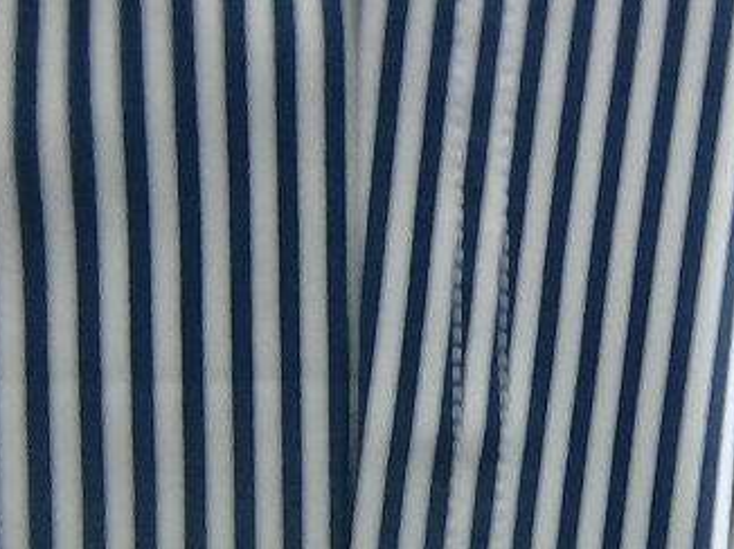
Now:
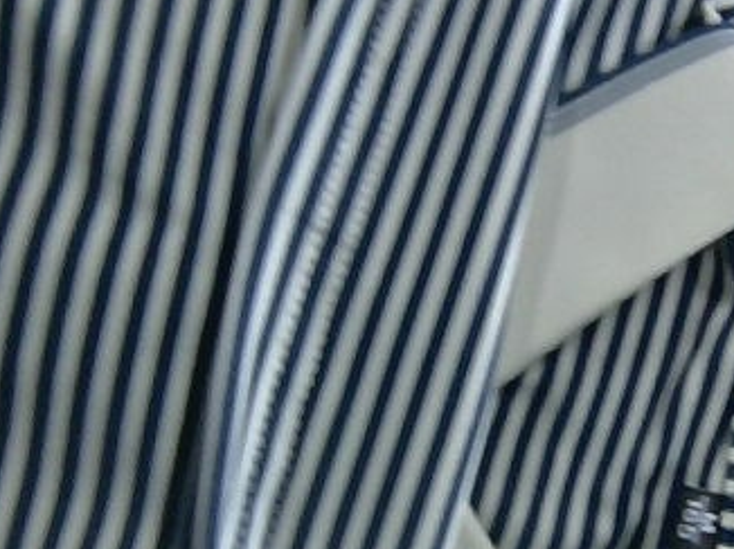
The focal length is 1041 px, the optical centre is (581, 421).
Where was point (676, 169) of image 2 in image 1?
out of view
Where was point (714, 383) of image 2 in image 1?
out of view
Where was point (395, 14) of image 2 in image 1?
out of view
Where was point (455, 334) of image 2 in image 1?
out of view
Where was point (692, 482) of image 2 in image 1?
out of view
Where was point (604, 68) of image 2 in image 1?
out of view
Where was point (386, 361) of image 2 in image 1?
out of view
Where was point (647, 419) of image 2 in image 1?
out of view
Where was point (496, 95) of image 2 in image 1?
out of view
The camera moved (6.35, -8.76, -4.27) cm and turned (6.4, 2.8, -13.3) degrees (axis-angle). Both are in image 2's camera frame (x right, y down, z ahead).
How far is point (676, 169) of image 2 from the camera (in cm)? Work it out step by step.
In image 1: out of view, so can't triangulate
Depth ≈ 21.4 cm
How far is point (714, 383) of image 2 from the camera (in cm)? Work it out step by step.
In image 1: out of view, so can't triangulate
Depth ≈ 22.2 cm
